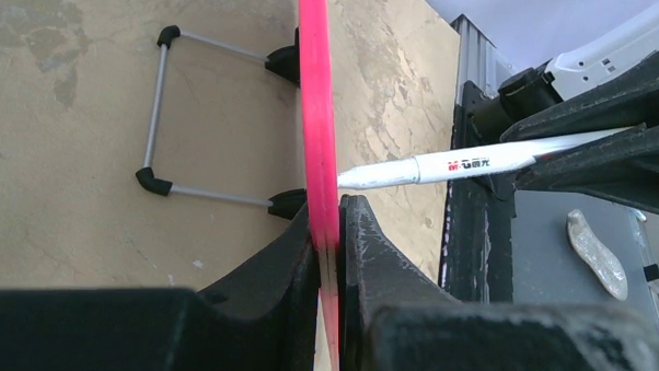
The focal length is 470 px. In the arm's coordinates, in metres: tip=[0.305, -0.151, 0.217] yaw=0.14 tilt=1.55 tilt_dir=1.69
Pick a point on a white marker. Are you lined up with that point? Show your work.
White marker: at (437, 166)
Going straight down, the gripper lands at: (129, 352)
Gap right in the picture ≈ 0.024 m
Gap up in the picture ≈ 0.014 m
Picture right, in the arm's axes = (cos(yaw), sin(yaw)) = (cos(0.14), sin(0.14)) = (0.990, 0.140)
Picture up, in the arm's axes = (-sin(yaw), cos(yaw)) = (-0.140, 0.990)
Move = gap right × picture right + gap up × picture up = 0.024 × (0.990, 0.140) + 0.014 × (-0.140, 0.990) = (0.022, 0.017) m
New position = tip + move = (0.305, -0.151) + (0.022, 0.017) = (0.327, -0.134) m
Length of the move = √(0.022² + 0.017²) = 0.028 m
Lined up (within 0.02 m)? 0.028 ≥ 0.02, so no
